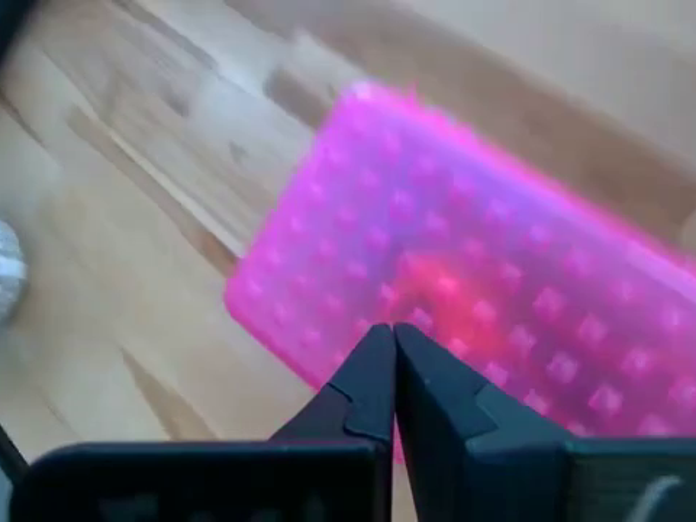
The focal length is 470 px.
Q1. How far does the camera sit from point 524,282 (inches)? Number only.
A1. 6.8

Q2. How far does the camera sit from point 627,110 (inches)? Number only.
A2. 8.7

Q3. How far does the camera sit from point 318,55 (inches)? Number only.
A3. 11.1

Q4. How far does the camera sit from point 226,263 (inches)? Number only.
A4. 11.6

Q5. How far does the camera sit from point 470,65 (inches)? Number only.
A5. 9.8

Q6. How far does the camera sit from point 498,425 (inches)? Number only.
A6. 2.4

